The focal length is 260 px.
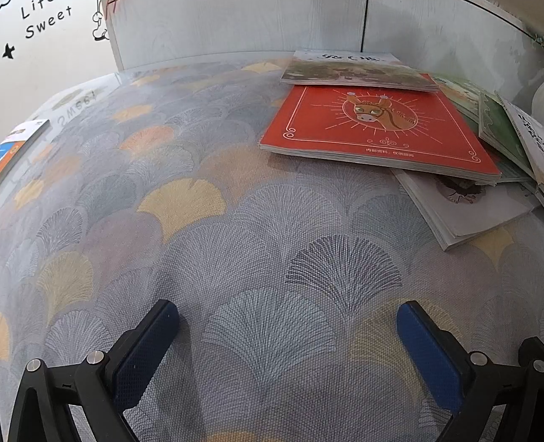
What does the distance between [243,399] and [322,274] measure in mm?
69

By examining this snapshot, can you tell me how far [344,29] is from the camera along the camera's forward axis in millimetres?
342

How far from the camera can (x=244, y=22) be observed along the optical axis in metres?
0.356

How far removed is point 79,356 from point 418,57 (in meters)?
0.577

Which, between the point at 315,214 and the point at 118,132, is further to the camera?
the point at 118,132

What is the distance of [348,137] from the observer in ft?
0.562

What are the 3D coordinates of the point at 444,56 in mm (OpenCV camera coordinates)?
(309, -306, 327)

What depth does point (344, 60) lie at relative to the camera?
304 mm

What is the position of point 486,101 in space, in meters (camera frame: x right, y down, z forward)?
(0.264, -0.153, 0.215)

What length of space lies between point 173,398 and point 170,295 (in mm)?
51

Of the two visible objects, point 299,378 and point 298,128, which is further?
point 298,128

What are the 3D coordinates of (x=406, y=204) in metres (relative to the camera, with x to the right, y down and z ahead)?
(0.084, -0.011, 0.147)

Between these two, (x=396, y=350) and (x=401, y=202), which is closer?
(x=396, y=350)

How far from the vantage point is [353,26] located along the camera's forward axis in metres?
0.335

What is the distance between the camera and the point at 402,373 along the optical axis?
8.9cm

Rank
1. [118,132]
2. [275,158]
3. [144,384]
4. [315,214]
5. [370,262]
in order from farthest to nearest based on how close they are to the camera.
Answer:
[118,132]
[275,158]
[315,214]
[370,262]
[144,384]

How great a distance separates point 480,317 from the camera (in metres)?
0.098

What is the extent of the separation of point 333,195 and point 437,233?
0.068 meters

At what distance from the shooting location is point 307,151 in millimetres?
164

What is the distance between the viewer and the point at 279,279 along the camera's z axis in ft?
0.401

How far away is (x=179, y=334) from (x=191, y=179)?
4.01 inches

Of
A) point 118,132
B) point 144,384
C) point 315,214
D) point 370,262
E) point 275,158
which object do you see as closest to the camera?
point 144,384
